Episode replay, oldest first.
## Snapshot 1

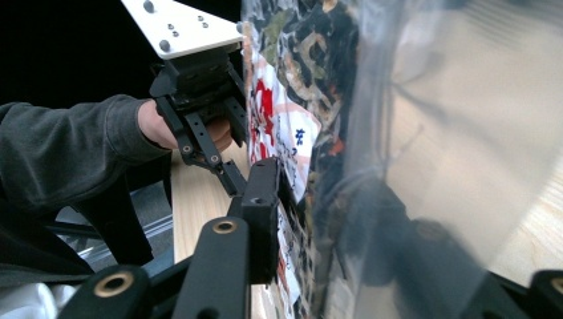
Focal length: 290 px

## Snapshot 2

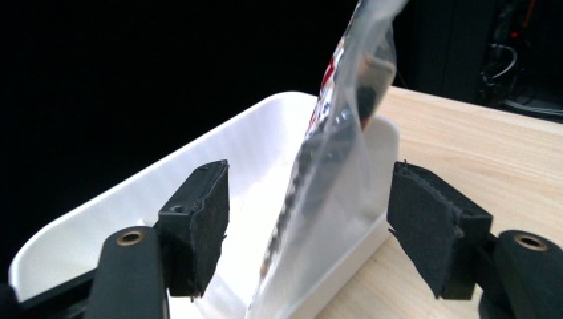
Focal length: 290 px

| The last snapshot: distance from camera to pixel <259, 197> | 12 in |
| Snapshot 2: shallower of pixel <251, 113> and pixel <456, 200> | pixel <456, 200> |
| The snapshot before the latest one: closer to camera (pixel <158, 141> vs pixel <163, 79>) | pixel <163, 79> |
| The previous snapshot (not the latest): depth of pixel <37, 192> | 13 in |
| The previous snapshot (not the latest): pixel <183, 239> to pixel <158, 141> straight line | 4 in |
